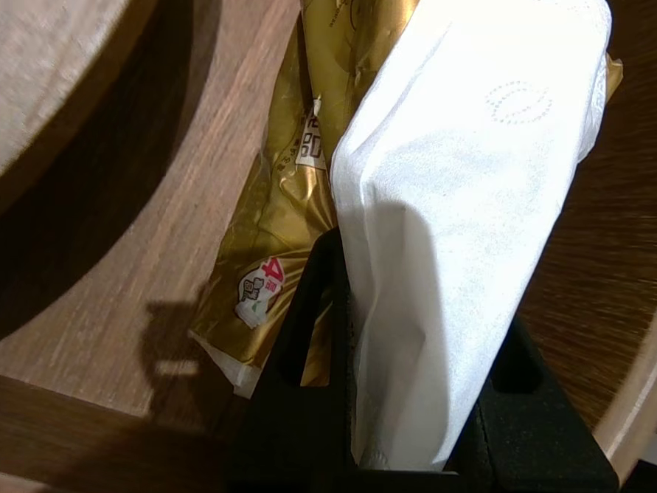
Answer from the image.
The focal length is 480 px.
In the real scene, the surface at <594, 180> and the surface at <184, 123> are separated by 172 mm, point to point.
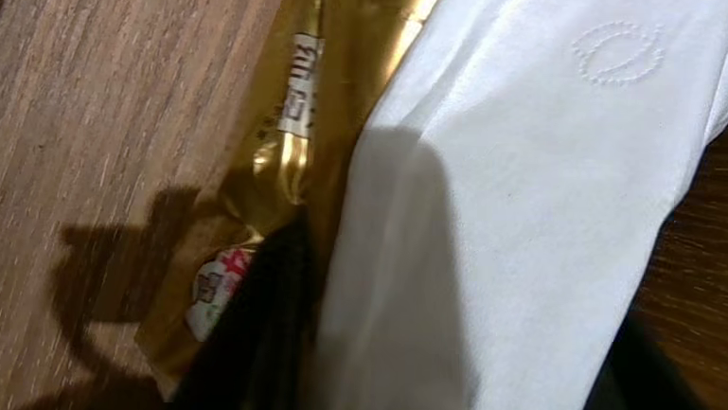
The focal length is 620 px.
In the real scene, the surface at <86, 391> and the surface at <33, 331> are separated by 20 mm, point to point.
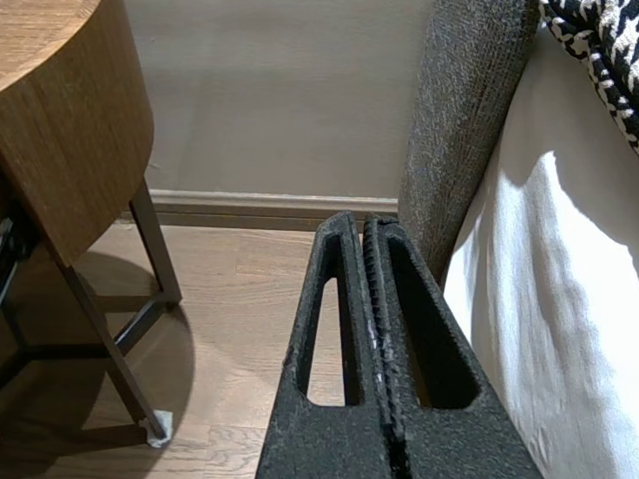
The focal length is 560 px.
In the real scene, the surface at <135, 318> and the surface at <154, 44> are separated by 504 mm, point to point.
